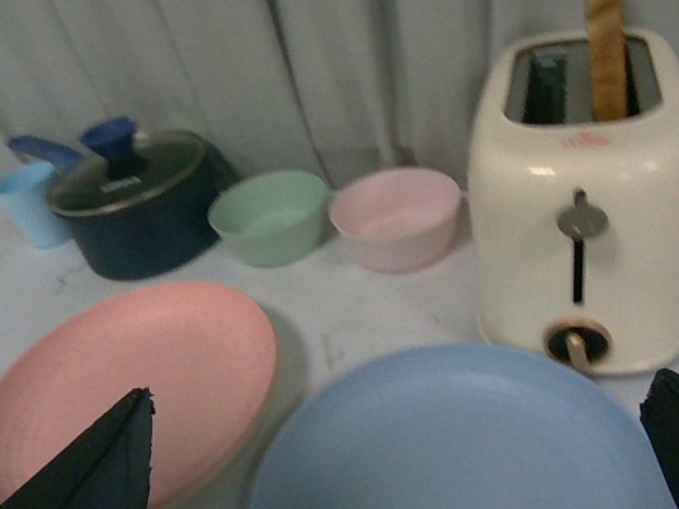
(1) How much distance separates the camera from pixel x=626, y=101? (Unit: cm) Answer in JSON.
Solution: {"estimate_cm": 36.7}
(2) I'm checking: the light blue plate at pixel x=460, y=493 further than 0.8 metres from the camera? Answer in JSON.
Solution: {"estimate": false}
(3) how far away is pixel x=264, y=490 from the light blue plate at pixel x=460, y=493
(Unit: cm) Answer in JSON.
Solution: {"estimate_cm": 11.3}
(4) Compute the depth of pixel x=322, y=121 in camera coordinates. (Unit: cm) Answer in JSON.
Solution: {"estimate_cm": 60.0}
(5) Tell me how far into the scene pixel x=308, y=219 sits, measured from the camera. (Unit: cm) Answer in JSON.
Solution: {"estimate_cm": 55.3}
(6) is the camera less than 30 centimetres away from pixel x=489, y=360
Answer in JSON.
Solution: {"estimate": false}
